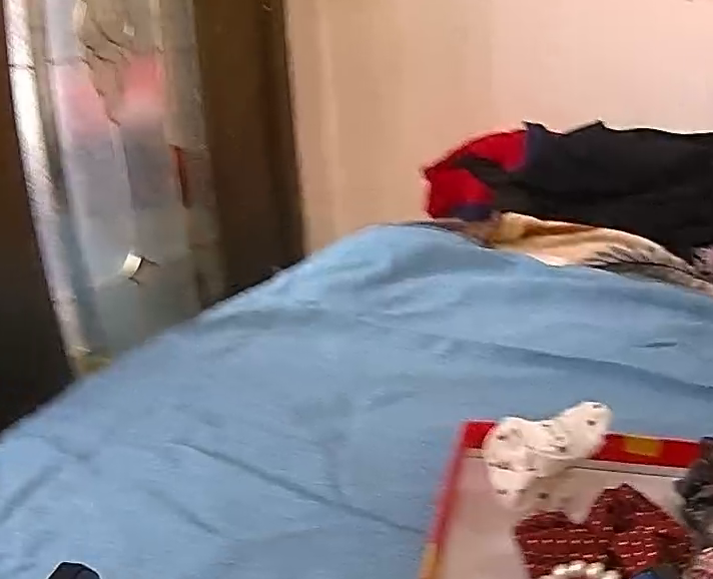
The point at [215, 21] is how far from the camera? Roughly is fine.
1055 mm.
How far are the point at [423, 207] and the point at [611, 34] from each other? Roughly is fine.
516 mm.
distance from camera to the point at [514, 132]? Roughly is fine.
1004 mm.
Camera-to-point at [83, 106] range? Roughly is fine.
874 mm.
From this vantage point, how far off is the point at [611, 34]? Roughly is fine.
926 mm.
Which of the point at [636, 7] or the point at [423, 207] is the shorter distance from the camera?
The point at [636, 7].
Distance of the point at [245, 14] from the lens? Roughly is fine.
1112 mm.
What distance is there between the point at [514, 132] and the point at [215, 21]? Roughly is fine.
575 mm.
